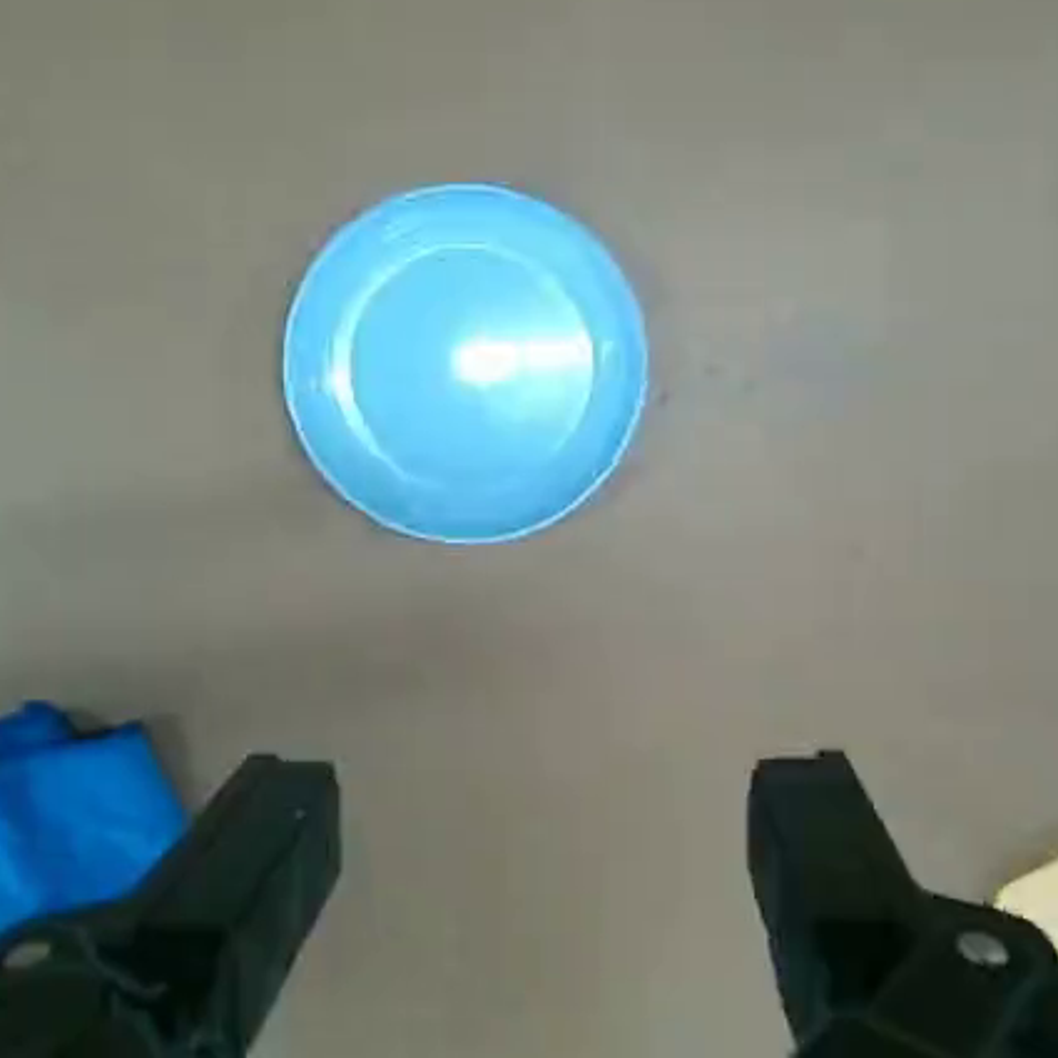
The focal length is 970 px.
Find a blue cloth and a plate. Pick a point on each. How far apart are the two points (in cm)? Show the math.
Blue cloth: at (65, 815), depth ≈ 51.6 cm
Plate: at (464, 334), depth ≈ 54.2 cm
Offset in the image plane ≈ 33.8 cm
Depth offset = 54.2 − 51.6 = 2.6 cm
Distance = √(offset in the image plane² + depth offset²) = √(33.8² + 2.6²) = 33.9 cm
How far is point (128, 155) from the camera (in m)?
0.522
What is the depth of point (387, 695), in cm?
56.0
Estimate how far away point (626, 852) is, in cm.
58.2
